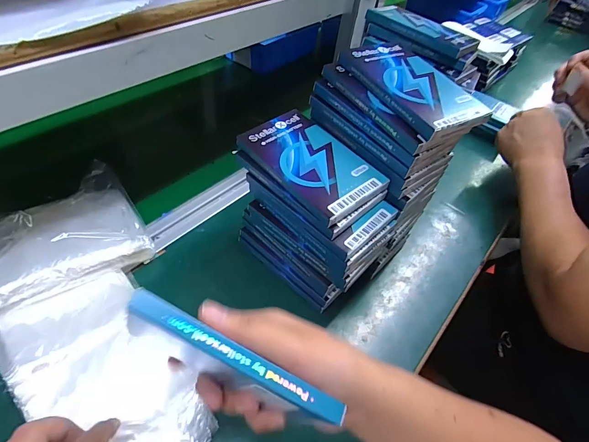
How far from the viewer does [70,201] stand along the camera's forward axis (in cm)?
39.9

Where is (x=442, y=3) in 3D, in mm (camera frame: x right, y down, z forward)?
(431, -634, 1002)

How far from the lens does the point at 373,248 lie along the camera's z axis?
330mm

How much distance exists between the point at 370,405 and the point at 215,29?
0.353 metres

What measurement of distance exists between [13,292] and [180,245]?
0.159 m

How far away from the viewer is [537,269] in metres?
0.385

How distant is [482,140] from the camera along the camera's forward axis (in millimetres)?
616

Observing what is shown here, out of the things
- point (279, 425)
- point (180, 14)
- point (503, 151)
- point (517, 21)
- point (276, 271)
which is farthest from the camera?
point (517, 21)

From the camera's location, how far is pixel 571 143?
56.2cm

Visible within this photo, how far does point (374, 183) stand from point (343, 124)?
0.073 m

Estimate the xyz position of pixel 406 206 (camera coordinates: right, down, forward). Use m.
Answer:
(0.109, -0.014, 0.336)

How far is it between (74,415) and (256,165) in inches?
10.14

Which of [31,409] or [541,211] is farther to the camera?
[541,211]

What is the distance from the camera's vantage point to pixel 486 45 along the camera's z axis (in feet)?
2.327

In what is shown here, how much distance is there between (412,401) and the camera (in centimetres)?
22.8

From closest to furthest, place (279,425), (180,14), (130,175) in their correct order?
(279,425) → (180,14) → (130,175)

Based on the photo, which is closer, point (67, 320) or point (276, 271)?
point (67, 320)

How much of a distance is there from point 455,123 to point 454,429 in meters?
0.229

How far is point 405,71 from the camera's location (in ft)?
1.075

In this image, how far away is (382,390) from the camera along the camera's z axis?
21.9cm

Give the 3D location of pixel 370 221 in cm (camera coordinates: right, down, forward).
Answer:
(7.0, 0.0, 31.7)

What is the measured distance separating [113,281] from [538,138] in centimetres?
55.9

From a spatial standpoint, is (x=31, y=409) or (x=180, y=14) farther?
(x=180, y=14)
